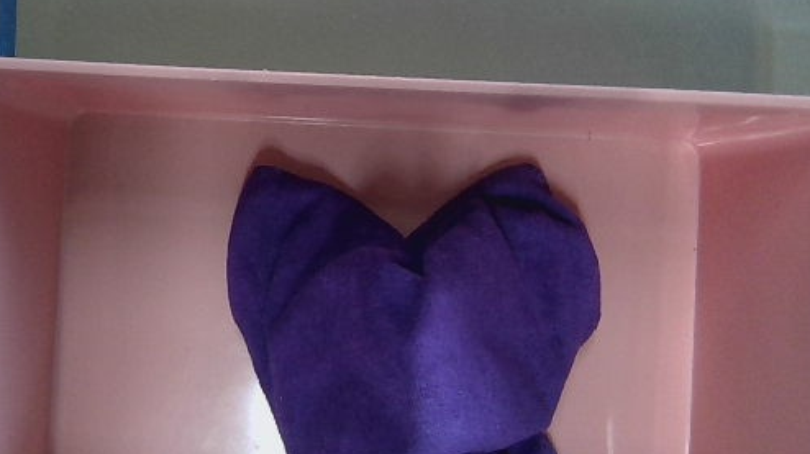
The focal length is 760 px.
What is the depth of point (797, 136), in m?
0.30
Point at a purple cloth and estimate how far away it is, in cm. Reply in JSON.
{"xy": [415, 356], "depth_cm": 27.9}
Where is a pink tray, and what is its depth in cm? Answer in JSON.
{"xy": [97, 410], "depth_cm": 36.5}
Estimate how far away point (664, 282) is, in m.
0.36
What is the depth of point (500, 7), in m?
0.37
